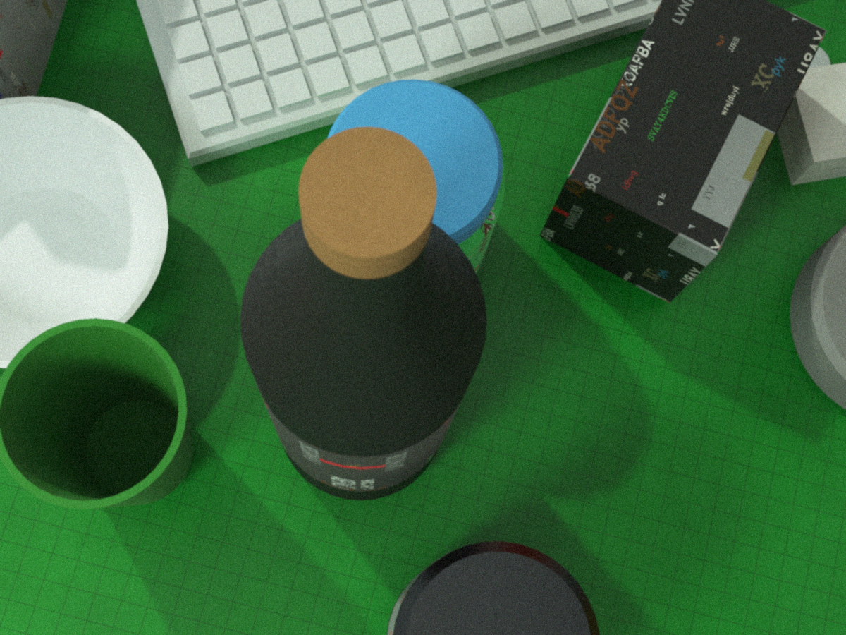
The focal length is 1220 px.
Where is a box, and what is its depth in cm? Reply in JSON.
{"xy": [682, 140], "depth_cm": 51.1}
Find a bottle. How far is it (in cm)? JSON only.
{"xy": [363, 319], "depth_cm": 31.2}
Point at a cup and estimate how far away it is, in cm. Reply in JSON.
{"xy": [94, 417], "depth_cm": 54.1}
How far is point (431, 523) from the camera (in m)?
0.546
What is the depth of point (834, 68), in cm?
57.7
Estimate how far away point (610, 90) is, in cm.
60.2
